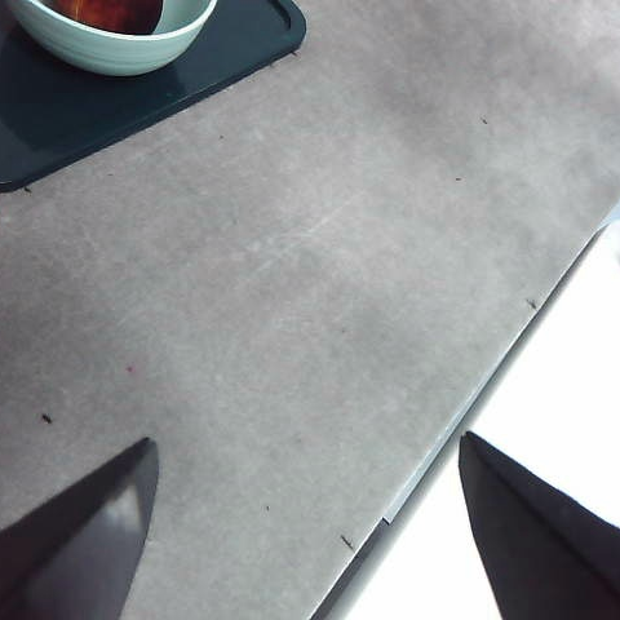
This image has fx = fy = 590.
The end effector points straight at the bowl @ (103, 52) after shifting 11.0 cm left and 9.0 cm up.
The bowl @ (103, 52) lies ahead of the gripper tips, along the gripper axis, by 23.3 cm.
